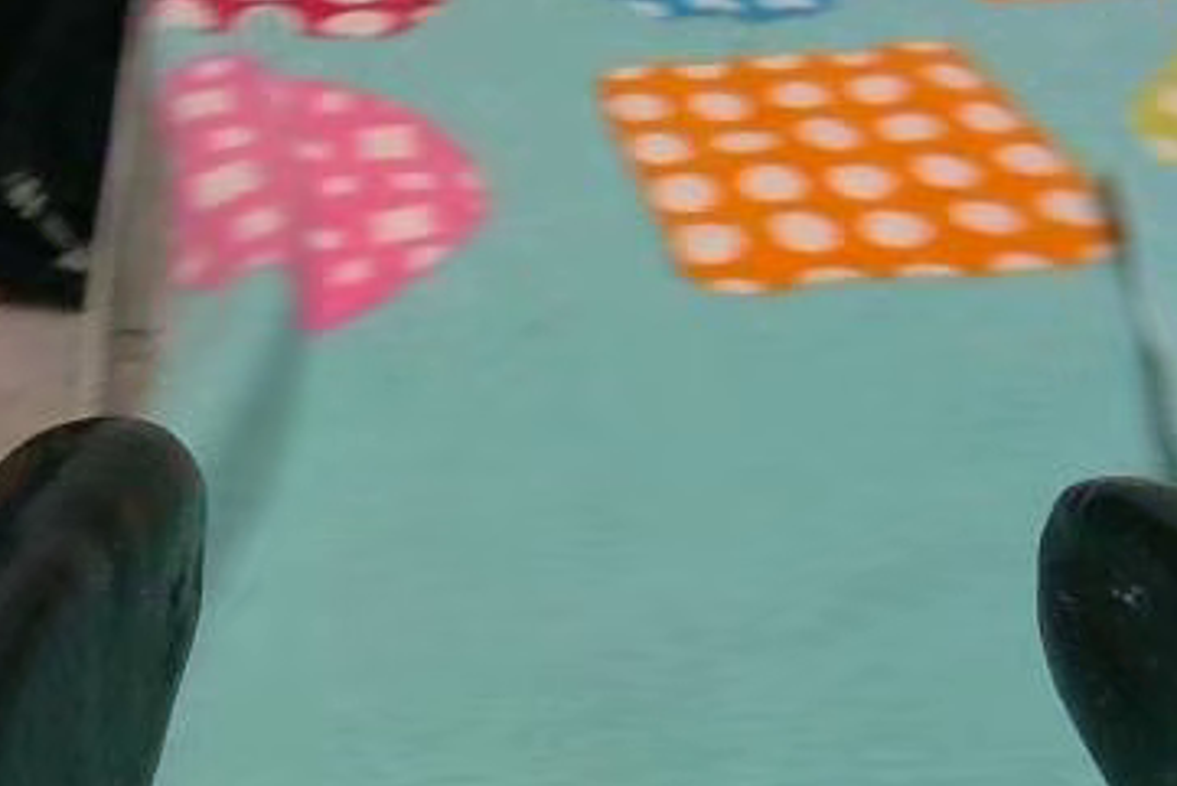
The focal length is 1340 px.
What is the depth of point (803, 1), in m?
0.513
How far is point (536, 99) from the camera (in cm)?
44.9
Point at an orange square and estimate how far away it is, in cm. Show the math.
Location: (797, 171)
Endpoints: (641, 185), (1053, 149)
Apparent size = √((1053 - 641)² + (185 - 149)²) = 414 px
Physical size ≈ 13.5 cm
Distance from the camera = focal length × physical size / apparent size = 1340 × 13.5 / 414 = 43.7 cm
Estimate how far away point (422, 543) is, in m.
0.293
